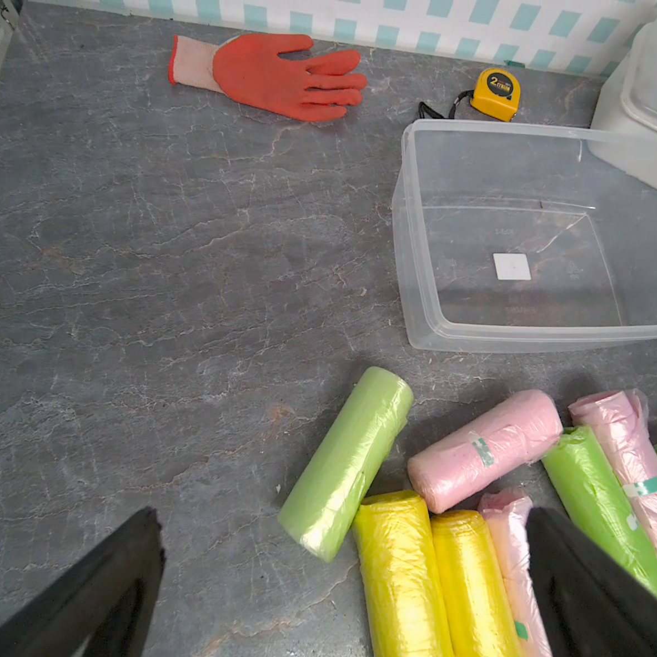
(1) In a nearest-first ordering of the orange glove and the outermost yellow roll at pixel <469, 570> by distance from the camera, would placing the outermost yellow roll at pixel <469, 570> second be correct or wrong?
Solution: wrong
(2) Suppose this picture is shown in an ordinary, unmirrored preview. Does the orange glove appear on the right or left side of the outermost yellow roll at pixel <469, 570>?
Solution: left
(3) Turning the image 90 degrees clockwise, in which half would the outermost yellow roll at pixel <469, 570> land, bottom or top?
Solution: bottom
